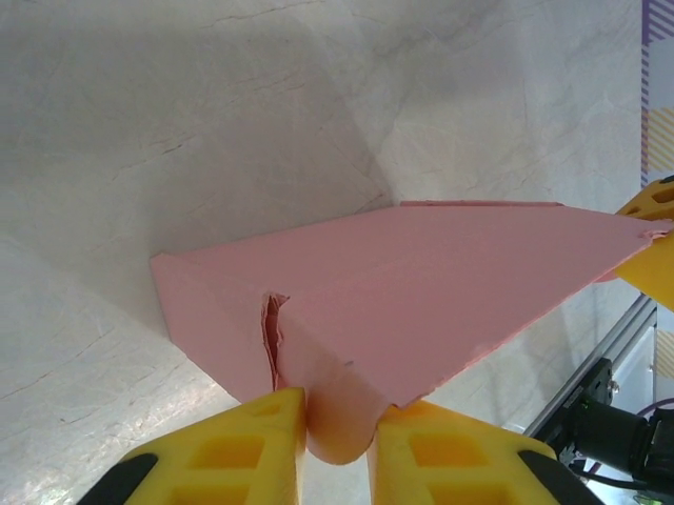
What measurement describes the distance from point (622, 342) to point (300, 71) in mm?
597

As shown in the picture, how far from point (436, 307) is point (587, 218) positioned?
0.11m

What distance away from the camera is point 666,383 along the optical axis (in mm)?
685

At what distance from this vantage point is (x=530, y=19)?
1.113 ft

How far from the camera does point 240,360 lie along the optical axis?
124mm

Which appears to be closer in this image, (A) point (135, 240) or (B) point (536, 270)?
(B) point (536, 270)

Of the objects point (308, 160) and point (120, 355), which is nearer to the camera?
point (120, 355)

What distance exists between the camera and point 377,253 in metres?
0.14

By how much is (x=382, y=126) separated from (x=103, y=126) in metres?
0.15

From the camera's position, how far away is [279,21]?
200 mm

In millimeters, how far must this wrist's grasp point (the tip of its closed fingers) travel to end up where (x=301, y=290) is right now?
31

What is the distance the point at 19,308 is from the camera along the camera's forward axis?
0.15 m

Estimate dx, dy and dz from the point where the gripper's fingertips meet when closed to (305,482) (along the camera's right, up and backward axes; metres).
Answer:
(-0.015, -0.099, -0.148)

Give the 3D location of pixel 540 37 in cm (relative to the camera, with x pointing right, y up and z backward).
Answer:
(18.1, 18.7, -35.3)

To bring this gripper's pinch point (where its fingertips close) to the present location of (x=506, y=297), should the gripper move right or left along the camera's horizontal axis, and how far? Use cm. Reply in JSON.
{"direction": "right", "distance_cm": 4.2}

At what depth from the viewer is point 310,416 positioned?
0.10 m

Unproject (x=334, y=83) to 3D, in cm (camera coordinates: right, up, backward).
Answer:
(0.2, 9.3, -22.4)

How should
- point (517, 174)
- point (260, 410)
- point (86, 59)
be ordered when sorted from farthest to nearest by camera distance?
point (517, 174)
point (86, 59)
point (260, 410)

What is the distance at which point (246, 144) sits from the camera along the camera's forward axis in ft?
0.65

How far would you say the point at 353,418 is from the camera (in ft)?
0.26

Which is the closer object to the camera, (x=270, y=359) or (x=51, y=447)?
(x=270, y=359)

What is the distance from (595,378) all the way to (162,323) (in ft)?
1.68

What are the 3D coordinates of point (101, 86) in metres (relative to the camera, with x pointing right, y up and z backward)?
(-0.088, 0.064, -0.157)

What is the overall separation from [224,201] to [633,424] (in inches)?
18.44

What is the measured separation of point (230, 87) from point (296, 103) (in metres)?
0.04

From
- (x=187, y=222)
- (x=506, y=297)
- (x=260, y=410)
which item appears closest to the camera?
(x=260, y=410)

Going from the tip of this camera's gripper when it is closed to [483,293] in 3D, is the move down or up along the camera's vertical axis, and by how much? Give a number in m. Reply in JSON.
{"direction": "up", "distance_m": 0.025}
